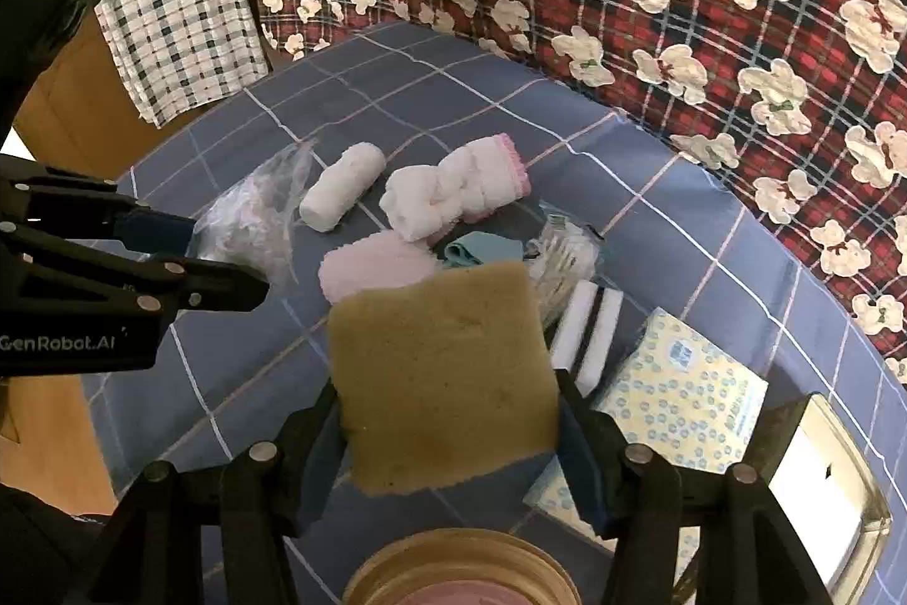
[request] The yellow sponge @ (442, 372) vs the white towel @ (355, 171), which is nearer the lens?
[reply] the yellow sponge
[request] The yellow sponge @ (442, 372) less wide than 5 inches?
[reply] yes
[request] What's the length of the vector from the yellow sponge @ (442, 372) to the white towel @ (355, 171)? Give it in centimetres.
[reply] roughly 22.8 centimetres
